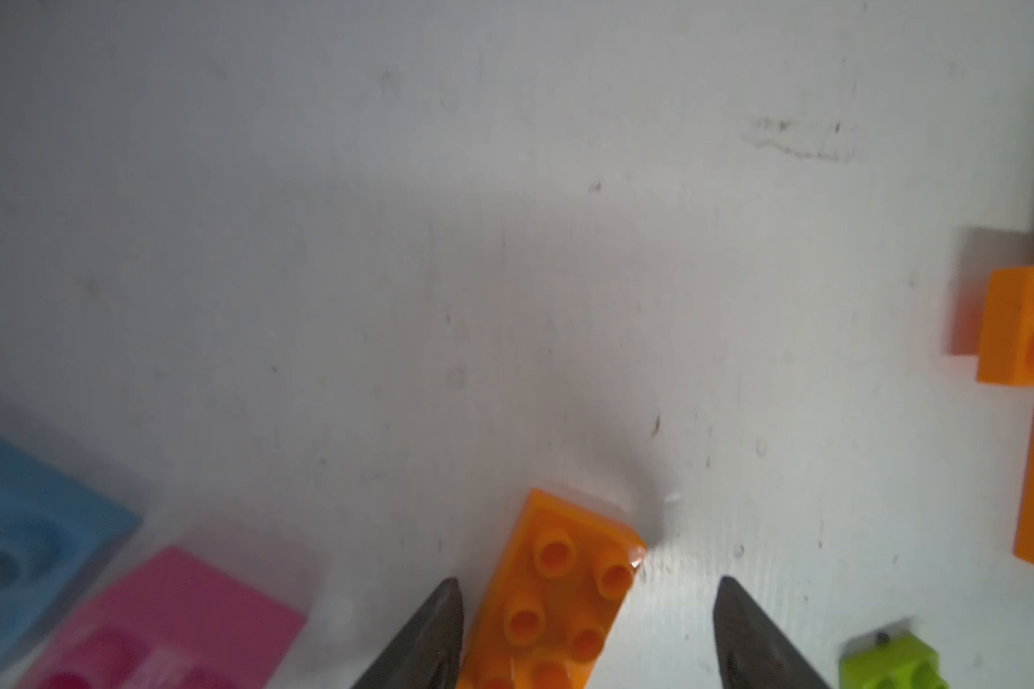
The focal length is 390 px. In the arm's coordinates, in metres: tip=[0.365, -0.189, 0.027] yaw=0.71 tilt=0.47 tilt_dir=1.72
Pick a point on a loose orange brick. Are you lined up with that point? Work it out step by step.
Loose orange brick: at (557, 596)
Spot straight below the gripper: (564, 583)
Offset right in the image ≈ -0.003 m
Offset up in the image ≈ 0.001 m
Image right, in the arm's axes = (cos(yaw), sin(yaw)) = (cos(0.71), sin(0.71)) = (0.758, 0.652)
Image up, in the arm's axes = (-sin(yaw), cos(yaw)) = (-0.652, 0.758)
Move = offset right × image right + offset up × image up = -0.003 × (0.758, 0.652) + 0.001 × (-0.652, 0.758) = (-0.003, -0.001) m
Target = tip + move = (0.365, -0.189) + (-0.003, -0.001) = (0.362, -0.190) m
Length of the move = √((-0.003)² + (-0.001)²) = 0.003 m
Lined up (within 0.02 m)? 0.003 < 0.02, so yes
